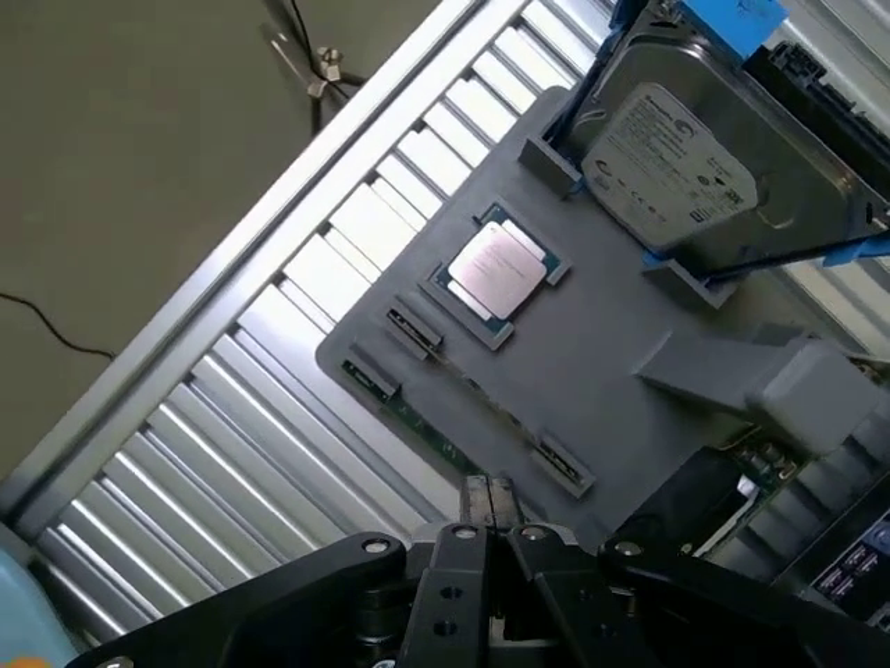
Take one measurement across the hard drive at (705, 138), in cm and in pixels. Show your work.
Real size: about 10.5 cm
Endpoints: (599, 81), (879, 231)
Size in the image = sqrt((879 - 599)^2 + (231 - 81)^2) = 318 px
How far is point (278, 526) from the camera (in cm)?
32.4
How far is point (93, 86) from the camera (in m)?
1.186
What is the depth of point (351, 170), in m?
0.315
